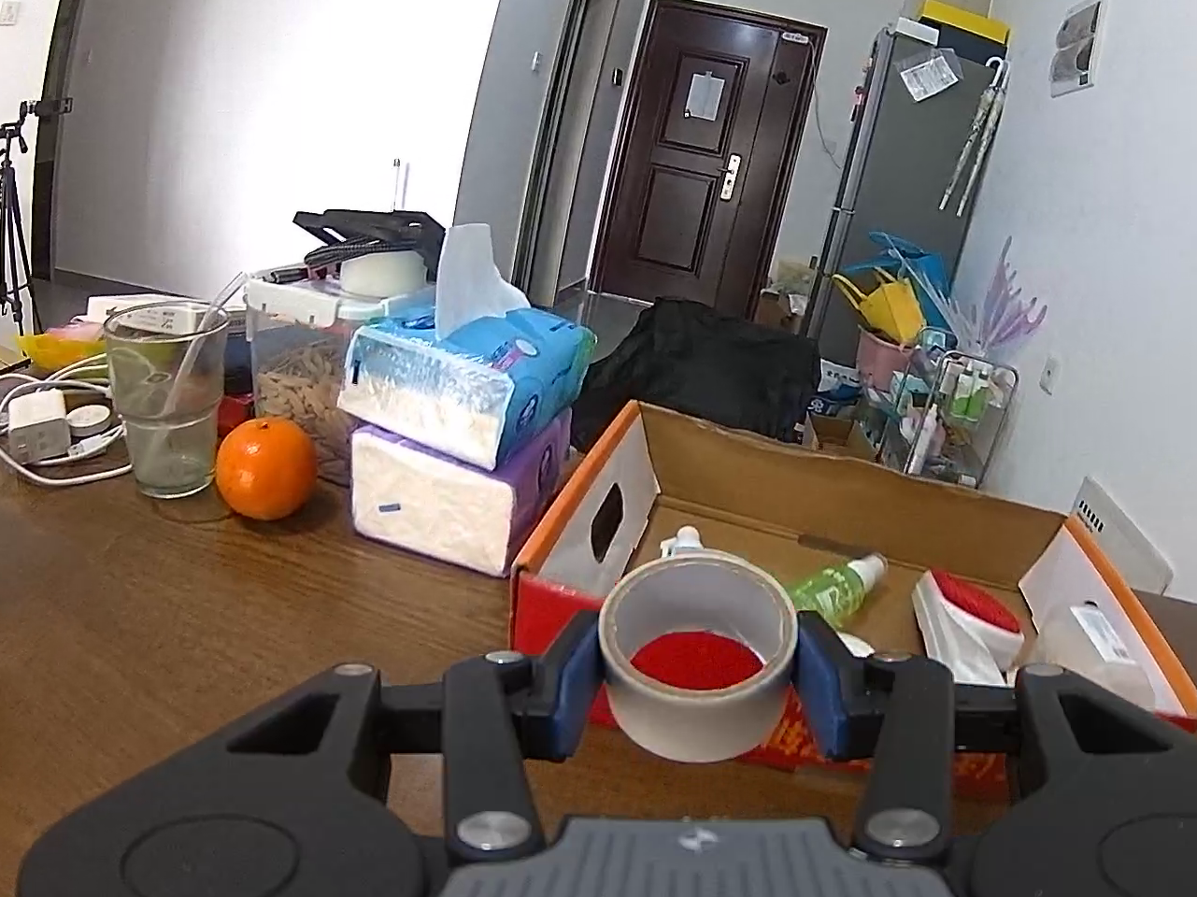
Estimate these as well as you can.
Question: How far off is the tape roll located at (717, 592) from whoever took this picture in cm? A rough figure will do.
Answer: 16 centimetres.

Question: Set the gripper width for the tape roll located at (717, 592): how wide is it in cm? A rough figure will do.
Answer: 4 centimetres.

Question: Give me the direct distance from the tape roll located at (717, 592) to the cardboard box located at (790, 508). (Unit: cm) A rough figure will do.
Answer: 33 centimetres.

